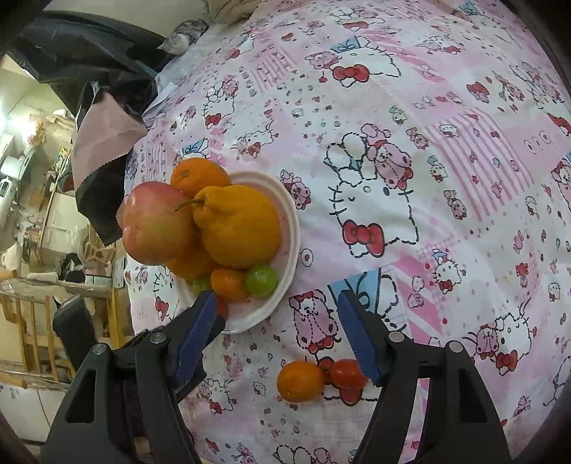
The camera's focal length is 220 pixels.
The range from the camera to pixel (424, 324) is 14 centimetres.
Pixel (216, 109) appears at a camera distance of 37 centimetres.
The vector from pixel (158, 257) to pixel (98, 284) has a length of 212 centimetres.
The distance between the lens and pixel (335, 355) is 18 centimetres.
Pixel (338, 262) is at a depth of 20 centimetres.
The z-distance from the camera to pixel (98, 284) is 153 centimetres.
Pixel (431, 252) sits 15 centimetres from the camera.
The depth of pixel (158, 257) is 17 centimetres.
